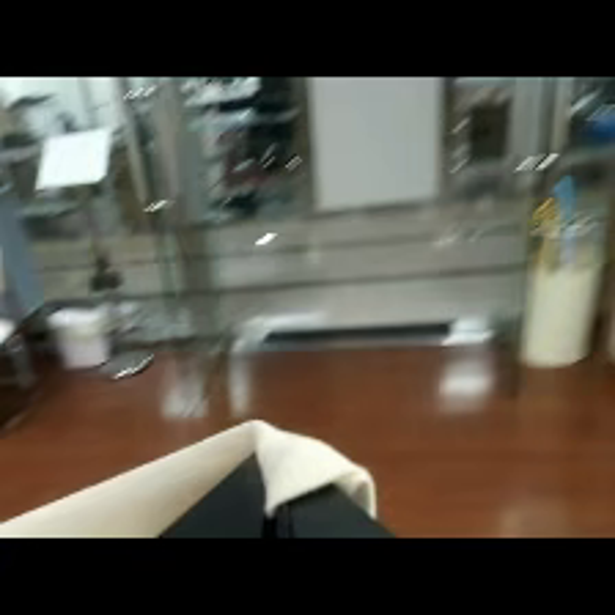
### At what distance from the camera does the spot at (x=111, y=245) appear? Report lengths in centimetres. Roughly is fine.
302 centimetres.

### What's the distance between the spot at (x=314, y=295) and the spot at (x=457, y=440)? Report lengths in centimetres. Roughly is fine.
About 132 centimetres apart.

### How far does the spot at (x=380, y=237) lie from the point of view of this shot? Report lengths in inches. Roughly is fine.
About 125 inches from the camera.

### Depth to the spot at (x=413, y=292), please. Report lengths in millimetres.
Depth: 3253 millimetres.

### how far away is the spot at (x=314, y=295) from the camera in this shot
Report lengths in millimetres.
Depth: 3343 millimetres.

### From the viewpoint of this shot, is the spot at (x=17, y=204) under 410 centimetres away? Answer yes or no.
yes

